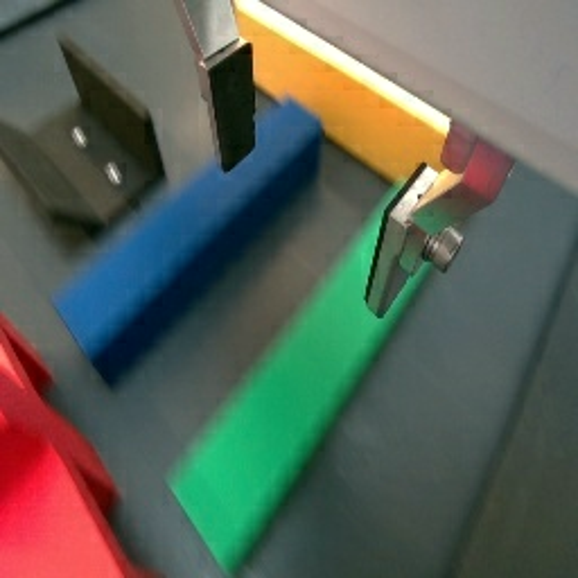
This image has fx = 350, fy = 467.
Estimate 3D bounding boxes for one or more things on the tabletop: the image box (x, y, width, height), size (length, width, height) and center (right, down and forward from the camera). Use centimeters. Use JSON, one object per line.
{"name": "blue block", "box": [54, 102, 269, 282], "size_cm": [19.3, 4.1, 3.7], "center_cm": [-5.3, -3.2, 24.2]}

